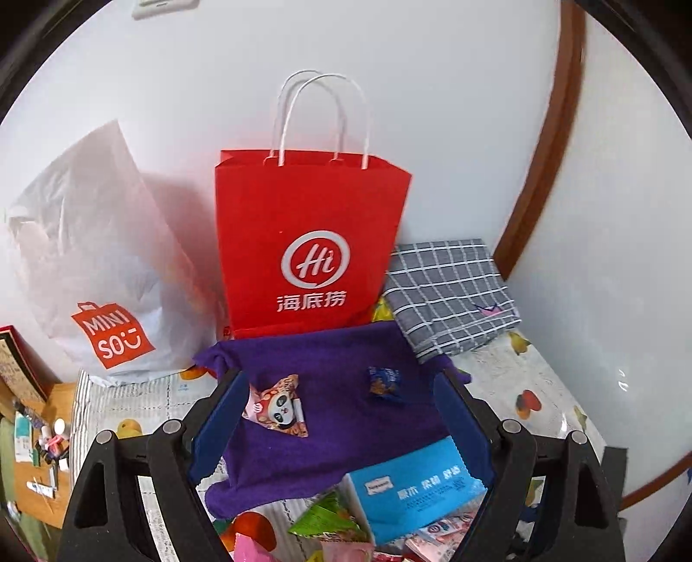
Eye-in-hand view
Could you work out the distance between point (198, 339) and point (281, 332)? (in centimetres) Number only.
12.2
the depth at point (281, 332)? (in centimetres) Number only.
37.9
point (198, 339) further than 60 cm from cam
Nope
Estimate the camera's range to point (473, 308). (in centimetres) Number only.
48.5
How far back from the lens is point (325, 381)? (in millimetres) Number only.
362
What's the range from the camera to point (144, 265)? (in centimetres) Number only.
20.2
